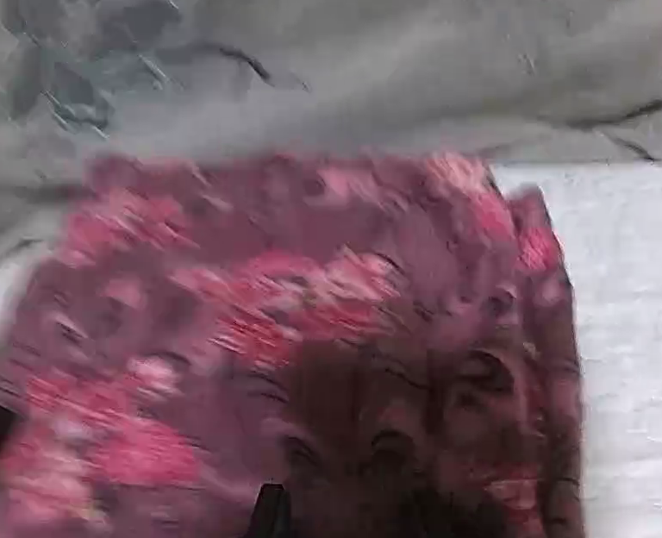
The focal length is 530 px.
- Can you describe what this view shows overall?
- A piece of purple fabric with pink flowers lies in the middle of the view, partly over a white surface. Grey fabric with some darker markings is spread out behind it. The picture is blurry, and a dark shadow falls over the lower part of the purple fabric.
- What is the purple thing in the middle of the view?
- It is a piece of soft cloth that looks folded, possibly a garment.
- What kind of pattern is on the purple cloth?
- It has a floral pattern with pink flowers.
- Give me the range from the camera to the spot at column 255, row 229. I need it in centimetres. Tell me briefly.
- The spot at column 255, row 229 sits 18.4 centimetres from the camera.
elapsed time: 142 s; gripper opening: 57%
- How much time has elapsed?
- The elapsed time is 142 s.
